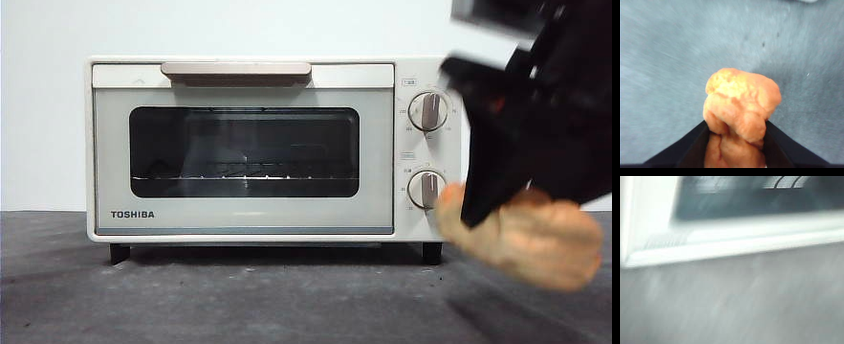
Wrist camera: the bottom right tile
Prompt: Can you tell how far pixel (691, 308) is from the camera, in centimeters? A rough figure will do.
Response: 38 centimeters

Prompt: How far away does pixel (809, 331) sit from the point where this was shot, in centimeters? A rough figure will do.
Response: 40 centimeters

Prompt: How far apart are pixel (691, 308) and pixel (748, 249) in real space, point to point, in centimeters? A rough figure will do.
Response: 9 centimeters

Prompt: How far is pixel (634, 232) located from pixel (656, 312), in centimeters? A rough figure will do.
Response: 9 centimeters

